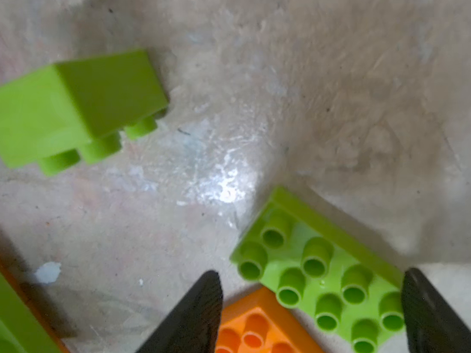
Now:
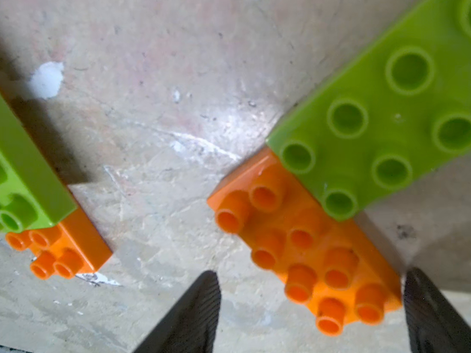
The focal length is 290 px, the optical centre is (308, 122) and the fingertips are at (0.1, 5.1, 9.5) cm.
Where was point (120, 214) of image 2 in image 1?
out of view
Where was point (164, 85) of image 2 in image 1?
[132, 276]
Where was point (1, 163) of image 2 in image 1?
[14, 344]
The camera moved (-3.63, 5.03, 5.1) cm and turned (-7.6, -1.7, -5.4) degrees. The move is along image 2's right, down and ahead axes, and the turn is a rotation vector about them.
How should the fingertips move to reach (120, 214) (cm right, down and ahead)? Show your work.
Same point in image 1: out of view, so can't triangulate
Depth by eye ≈ 12.1 cm
Right of the camera ≈ -7.9 cm
Down from the camera ≈ 3.6 cm
From the fingertips = (right, down, depth) − fingertips = (-7.9, 3.6, 12.1) − (0.1, 5.1, 9.5) = (-8.0, -1.5, 2.6) cm
Between the fingers? no
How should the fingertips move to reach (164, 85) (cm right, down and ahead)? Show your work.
Same point in image 1: (132, 276)
Lens distortion: small, but non-square pixels can throw off triangulation
Depth by eye ≈ 9.0 cm
Right of the camera = (x − centre x) × depth ÷ focal length = (164 − 308) × 9.0 ÷ 290 = -4.5 cm
Down from the camera = (y − centre y) × depth ÷ focal length = (85 − 122) × 9.0 ÷ 290 = -1.1 cm
From the fingertips = (right, down, depth) − fingertips = (-4.5, -1.1, 9.0) − (0.1, 5.1, 9.5) = (-4.6, -6.2, -0.5) cm
Between the fingers? no
